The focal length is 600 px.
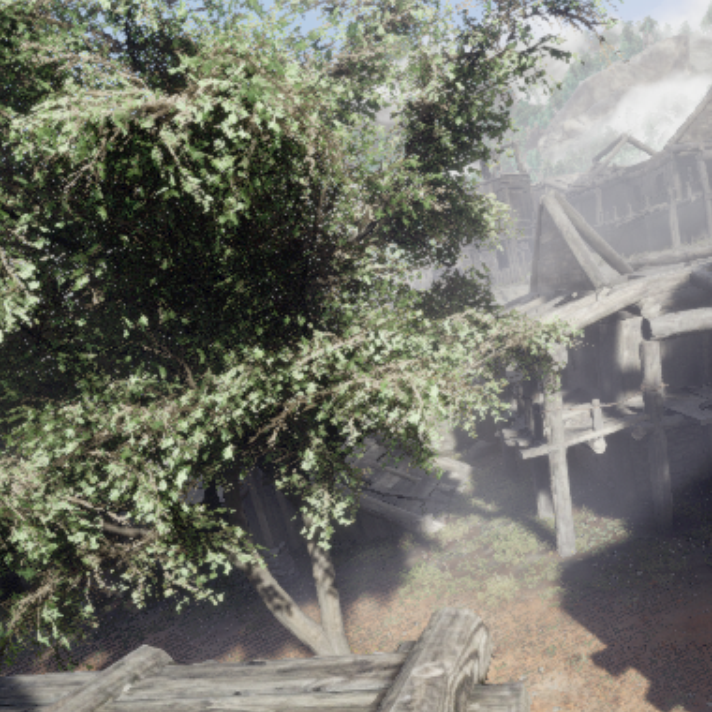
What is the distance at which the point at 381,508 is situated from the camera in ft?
60.2

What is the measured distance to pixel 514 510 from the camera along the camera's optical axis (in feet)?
56.1

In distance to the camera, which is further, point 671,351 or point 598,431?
point 671,351

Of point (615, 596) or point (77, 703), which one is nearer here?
point (77, 703)

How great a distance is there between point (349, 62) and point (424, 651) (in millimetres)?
8588

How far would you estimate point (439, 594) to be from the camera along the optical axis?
13.5m

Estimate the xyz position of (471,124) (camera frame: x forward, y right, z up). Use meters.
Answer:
(9.00, 1.71, 3.23)

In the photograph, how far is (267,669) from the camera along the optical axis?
353 centimetres

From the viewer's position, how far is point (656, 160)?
36.3 meters

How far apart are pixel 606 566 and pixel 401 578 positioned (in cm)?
539

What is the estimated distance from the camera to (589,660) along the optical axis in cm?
952

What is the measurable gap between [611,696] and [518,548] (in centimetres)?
598

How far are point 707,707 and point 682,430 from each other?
8.85 m

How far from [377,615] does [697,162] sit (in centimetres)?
3167

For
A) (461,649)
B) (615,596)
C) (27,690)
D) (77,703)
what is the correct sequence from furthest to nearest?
(615,596) → (27,690) → (77,703) → (461,649)

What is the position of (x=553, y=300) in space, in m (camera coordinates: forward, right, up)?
(18.02, 6.08, 1.60)

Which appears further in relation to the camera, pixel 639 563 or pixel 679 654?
pixel 639 563

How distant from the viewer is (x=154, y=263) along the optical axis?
8019 millimetres

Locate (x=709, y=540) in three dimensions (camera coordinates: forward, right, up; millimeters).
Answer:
(12083, 7921, -4118)

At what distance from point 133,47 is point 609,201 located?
134 ft

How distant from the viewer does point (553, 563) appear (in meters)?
13.4

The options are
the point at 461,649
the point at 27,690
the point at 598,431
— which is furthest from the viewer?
the point at 598,431

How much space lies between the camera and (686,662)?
867 centimetres
